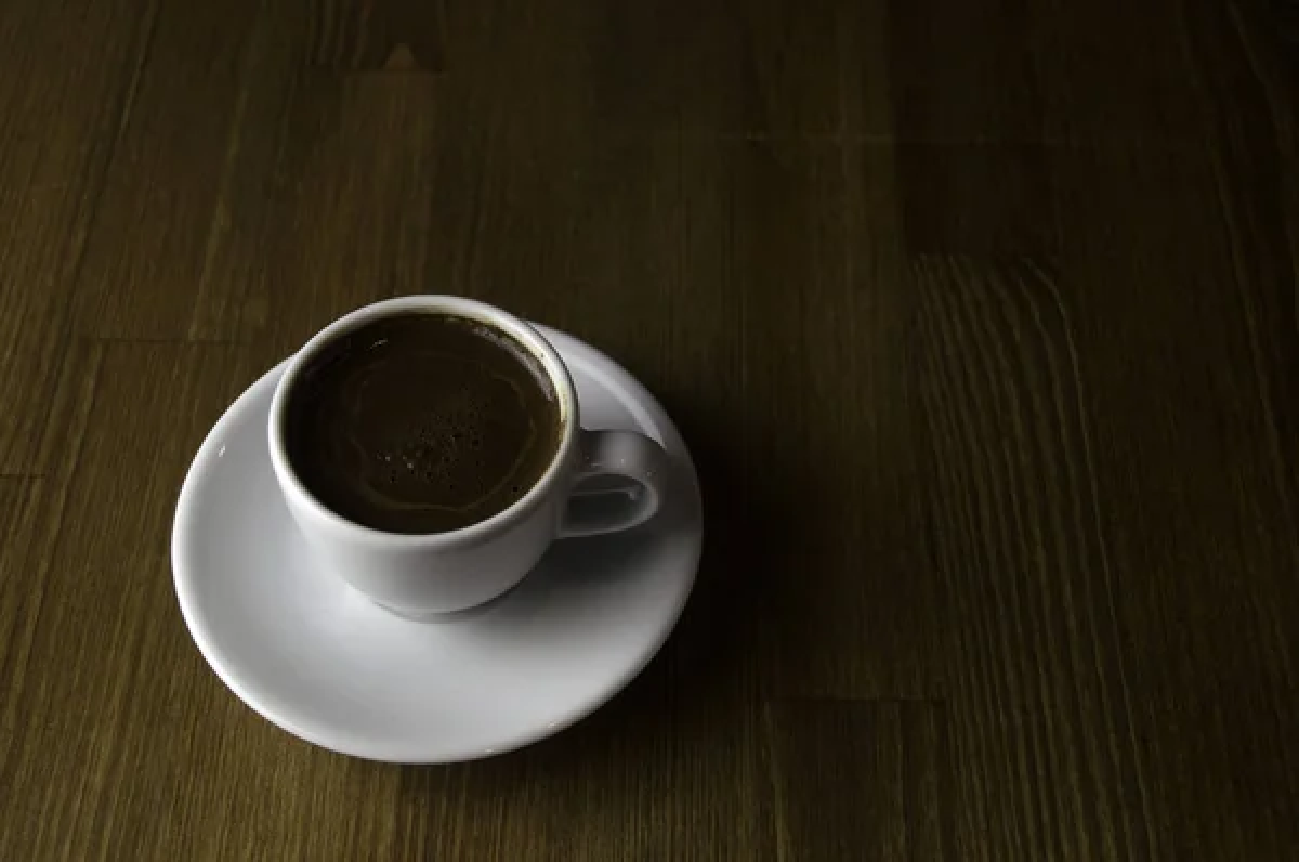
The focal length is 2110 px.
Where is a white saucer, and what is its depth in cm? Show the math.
Location: (440, 659)
Opposite edges: (185, 611), (687, 594)
Apparent size = sqrt((687 - 185)**2 + (611 - 594)**2) = 502 px
Actual size ~ 11.5 cm
Distance from the camera = focal length * actual size / apparent size = 2110 * 11.5 / 502 = 48.3 cm
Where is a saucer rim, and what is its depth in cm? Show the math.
Location: (375, 743)
Opposite edges: (189, 631), (700, 518)
Apparent size = sqrt((700 - 189)**2 + (631 - 518)**2) = 523 px
Actual size ~ 11.8 cm
Distance from the camera = focal length * actual size / apparent size = 2110 * 11.8 / 523 = 47.6 cm
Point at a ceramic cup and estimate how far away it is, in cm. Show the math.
Location: (490, 538)
Opposite edges: (291, 512), (663, 473)
Apparent size = sqrt((663 - 291)**2 + (512 - 473)**2) = 374 px
Actual size ~ 8.3 cm
Distance from the camera = focal length * actual size / apparent size = 2110 * 8.3 / 374 = 46.8 cm
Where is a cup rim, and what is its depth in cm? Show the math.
Location: (444, 308)
Opposite edges: (269, 432), (576, 401)
Apparent size = sqrt((576 - 269)**2 + (432 - 401)**2) = 309 px
Actual size ~ 7.1 cm
Distance from the camera = focal length * actual size / apparent size = 2110 * 7.1 / 309 = 48.5 cm
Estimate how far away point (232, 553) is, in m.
0.492
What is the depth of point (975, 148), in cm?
61.3
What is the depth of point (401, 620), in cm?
49.0
